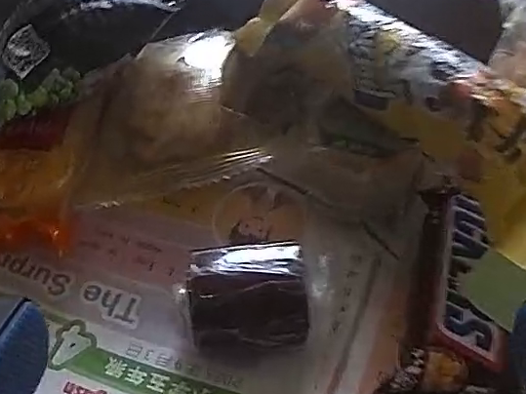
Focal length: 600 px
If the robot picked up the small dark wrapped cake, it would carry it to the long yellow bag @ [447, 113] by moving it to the right in the frame.
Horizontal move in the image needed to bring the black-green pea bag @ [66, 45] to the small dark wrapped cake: right.
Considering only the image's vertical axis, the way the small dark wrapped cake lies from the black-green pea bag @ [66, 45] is down.
